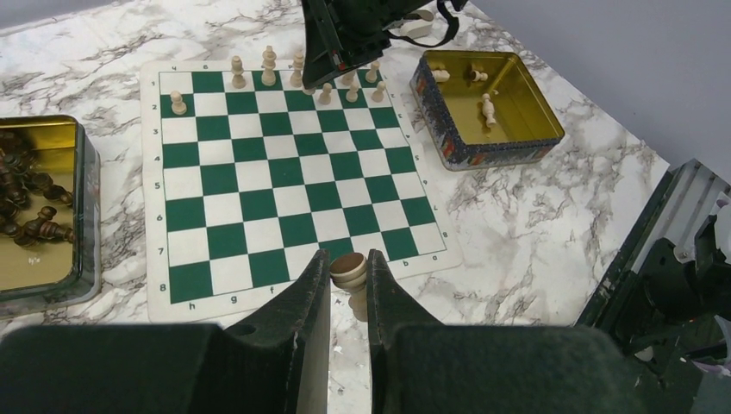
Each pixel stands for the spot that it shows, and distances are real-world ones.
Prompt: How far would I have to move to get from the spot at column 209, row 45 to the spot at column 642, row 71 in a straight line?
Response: 688 millimetres

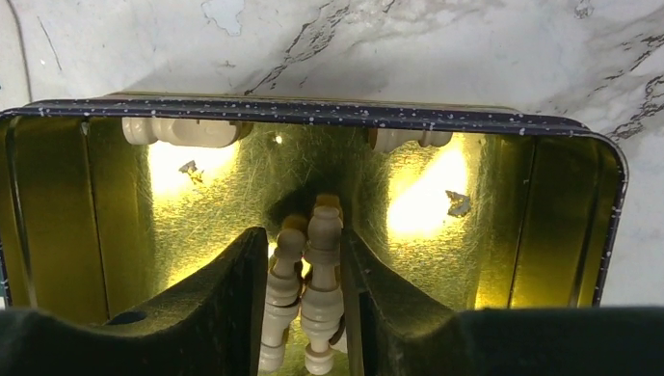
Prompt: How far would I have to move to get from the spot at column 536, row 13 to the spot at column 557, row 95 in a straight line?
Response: 31 millimetres

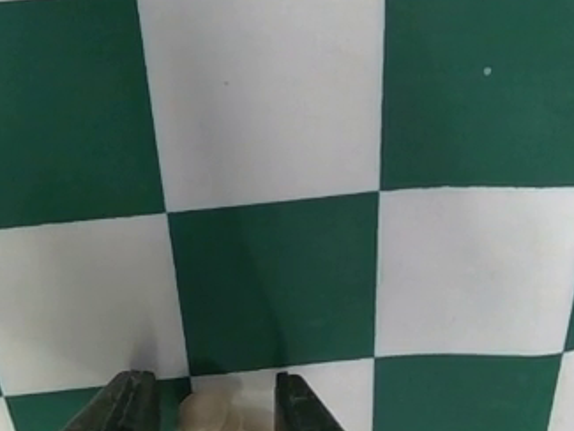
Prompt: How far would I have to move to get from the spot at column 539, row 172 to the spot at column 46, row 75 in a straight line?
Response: 84 millimetres

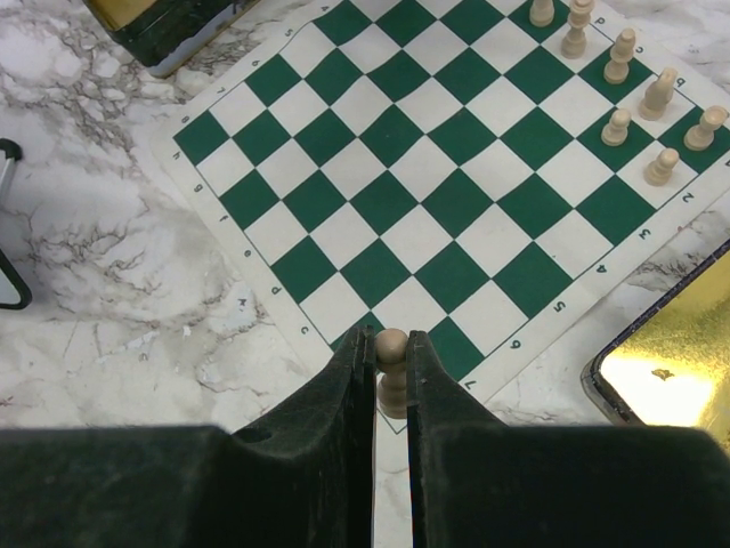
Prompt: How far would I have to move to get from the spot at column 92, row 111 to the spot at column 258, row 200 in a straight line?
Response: 192 millimetres

